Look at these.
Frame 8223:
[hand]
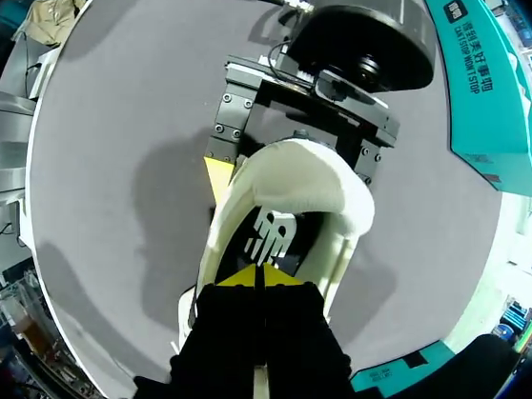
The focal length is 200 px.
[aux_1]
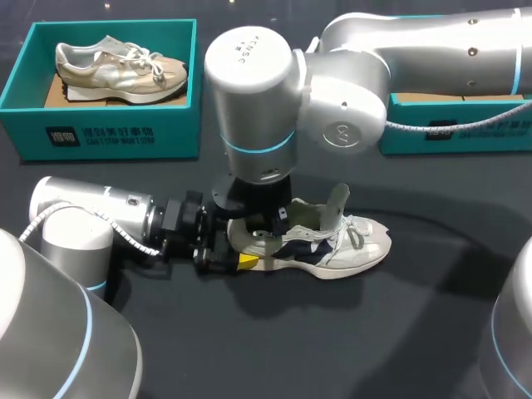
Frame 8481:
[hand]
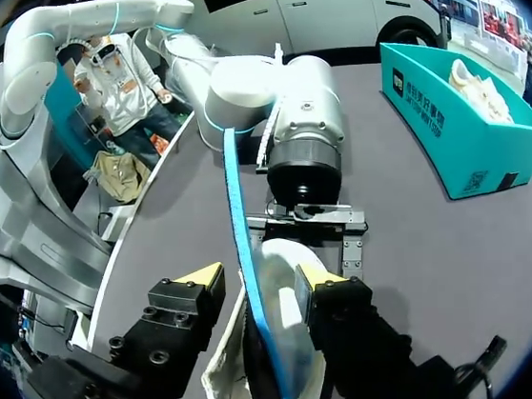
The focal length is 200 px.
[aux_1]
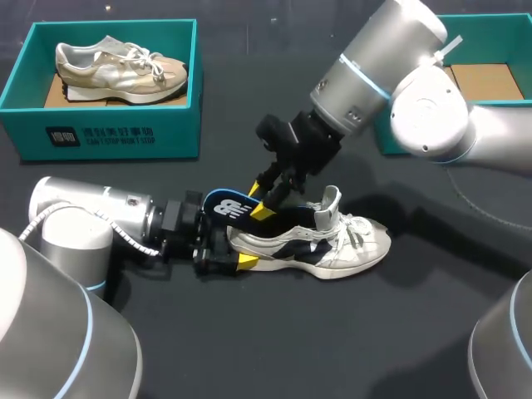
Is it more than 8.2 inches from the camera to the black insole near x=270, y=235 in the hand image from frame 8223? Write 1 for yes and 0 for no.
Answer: 0
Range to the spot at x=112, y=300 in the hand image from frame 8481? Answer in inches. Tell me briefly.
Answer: About 10.8 inches.
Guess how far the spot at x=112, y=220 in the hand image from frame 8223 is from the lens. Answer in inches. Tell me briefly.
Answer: The depth is 6.7 inches.
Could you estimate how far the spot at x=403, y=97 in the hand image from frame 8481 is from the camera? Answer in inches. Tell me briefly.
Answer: Approximately 12.1 inches.
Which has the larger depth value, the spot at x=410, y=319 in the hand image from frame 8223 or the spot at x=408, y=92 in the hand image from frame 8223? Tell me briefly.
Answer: That would be the spot at x=410, y=319 in the hand image from frame 8223.
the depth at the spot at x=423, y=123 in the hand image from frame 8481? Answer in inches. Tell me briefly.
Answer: Approximately 10.1 inches.
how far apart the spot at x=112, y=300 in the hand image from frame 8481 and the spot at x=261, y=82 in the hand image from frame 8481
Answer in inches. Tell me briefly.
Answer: Best guess: 18.5 inches.
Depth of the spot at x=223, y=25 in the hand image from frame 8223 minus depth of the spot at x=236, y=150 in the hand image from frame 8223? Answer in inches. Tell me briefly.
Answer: 1.0 inches behind.
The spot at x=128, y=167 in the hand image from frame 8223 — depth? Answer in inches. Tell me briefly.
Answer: Its depth is about 6.5 inches.
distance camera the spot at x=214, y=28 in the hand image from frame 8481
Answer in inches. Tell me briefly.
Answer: Close to 65.8 inches.
